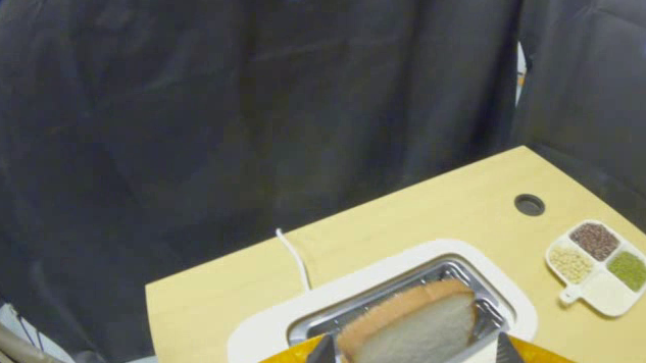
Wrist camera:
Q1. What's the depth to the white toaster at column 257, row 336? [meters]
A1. 0.199 m

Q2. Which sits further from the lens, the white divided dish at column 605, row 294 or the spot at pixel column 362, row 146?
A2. the spot at pixel column 362, row 146

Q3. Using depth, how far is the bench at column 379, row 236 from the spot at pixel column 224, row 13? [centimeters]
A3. 51.4 cm

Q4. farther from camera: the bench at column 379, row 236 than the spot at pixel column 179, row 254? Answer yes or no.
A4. no

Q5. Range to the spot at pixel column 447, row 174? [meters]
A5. 0.567 m

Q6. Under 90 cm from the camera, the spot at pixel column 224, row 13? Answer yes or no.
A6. yes

